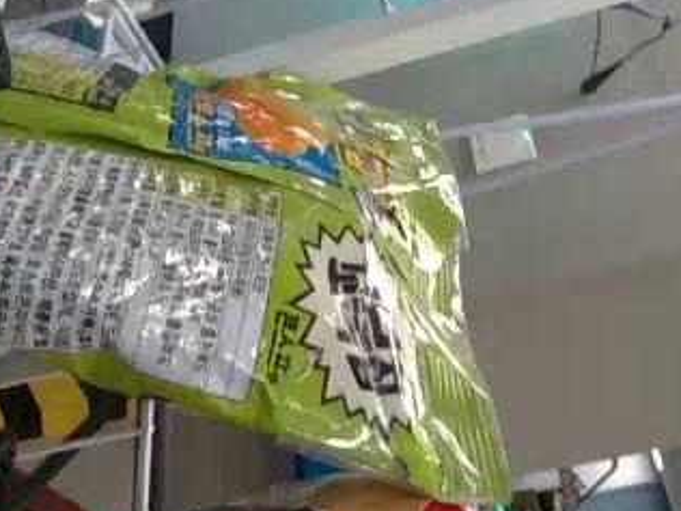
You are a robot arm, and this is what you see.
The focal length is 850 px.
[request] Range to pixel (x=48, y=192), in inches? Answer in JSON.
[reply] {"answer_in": 7.7}
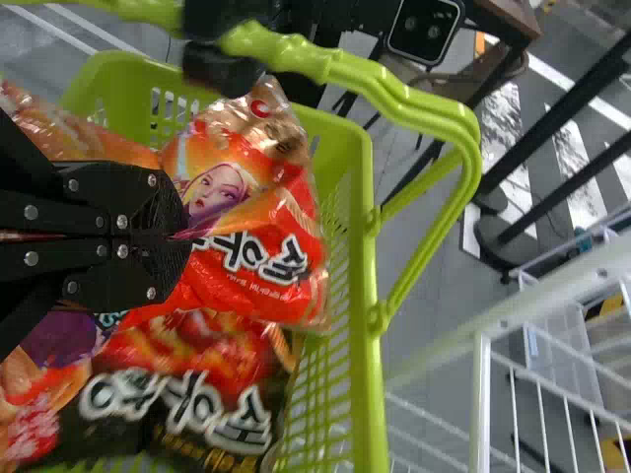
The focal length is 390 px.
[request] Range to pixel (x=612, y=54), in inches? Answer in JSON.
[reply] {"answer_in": 57.6}
